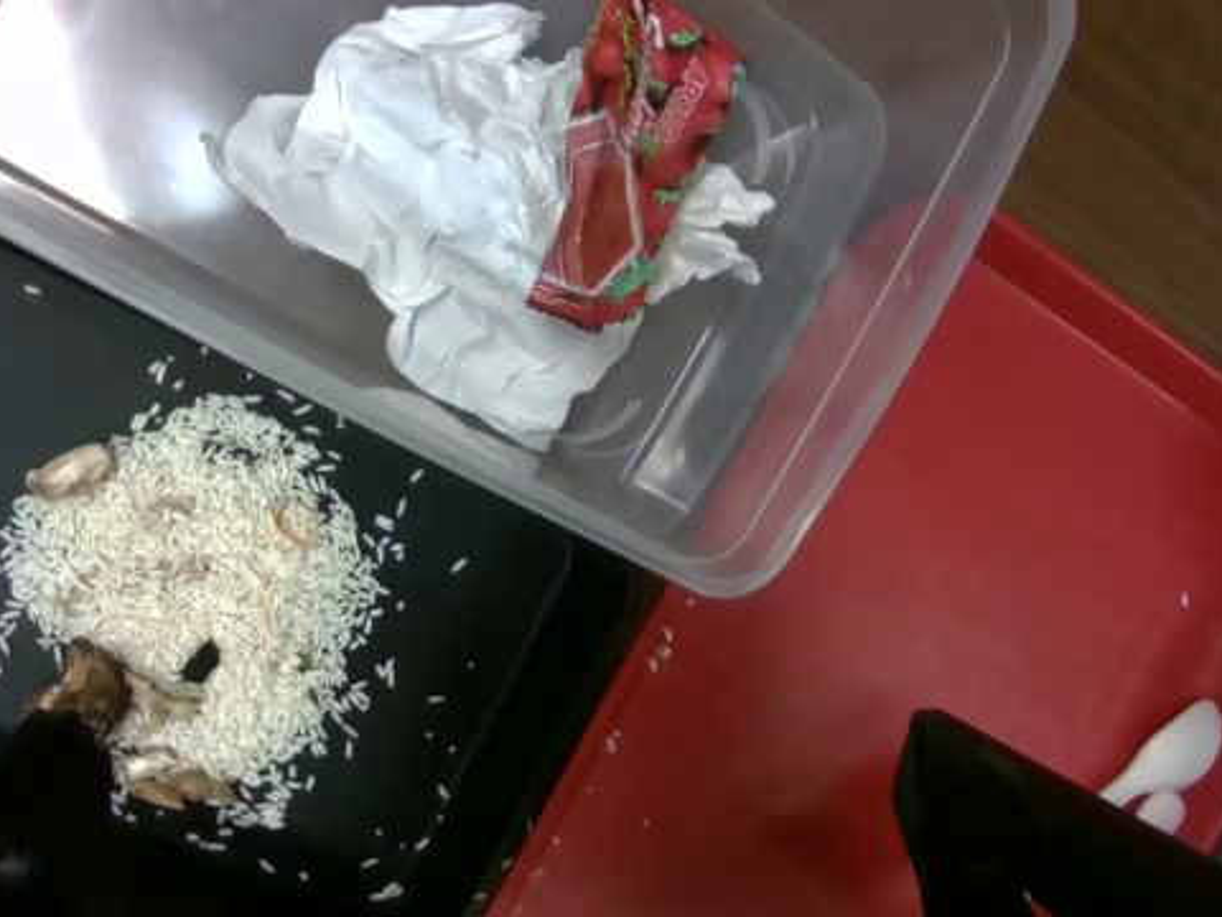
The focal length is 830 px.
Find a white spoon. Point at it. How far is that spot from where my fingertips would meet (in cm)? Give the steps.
Where the fingertips would meet: pixel (496, 754), depth ≈ 9.5 cm
White spoon: pixel (1172, 762), depth ≈ 36.5 cm
Ahead = object depth - fingertip depth = 36.5 - 9.5 = 27.0 cm
Right of the fingertips ≈ 29.9 cm
Down from the fingertips ≈ 10.1 cm
Total distance = sqrt(ahead^2 + right^2 + down^2) = sqrt(27.0^2 + 29.9^2 + 10.1^2) = 41.5 cm
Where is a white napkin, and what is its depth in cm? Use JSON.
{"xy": [403, 174], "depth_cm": 25.9}
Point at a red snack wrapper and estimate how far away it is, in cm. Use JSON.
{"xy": [663, 80], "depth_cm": 27.0}
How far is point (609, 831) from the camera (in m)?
0.328
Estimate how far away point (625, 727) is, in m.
0.324
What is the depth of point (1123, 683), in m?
0.364
